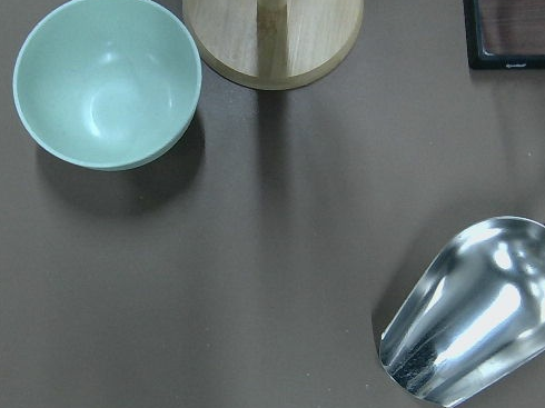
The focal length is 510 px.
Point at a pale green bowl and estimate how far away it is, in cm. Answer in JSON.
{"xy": [109, 68], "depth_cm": 41.2}
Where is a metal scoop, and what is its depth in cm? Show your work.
Location: (499, 296)
Edges: (463, 230), (541, 350)
Size in the image = sqrt((541 - 463)^2 + (350 - 230)^2) = 143 px
True size ≈ 9.8 cm
Distance from the camera = focal length * true size / size in the image = 510 * 9.8 / 143 = 35.0 cm
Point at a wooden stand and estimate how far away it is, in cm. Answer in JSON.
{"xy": [271, 29], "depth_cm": 42.0}
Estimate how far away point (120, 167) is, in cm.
35.8
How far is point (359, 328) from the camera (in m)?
0.389
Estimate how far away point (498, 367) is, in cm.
36.0
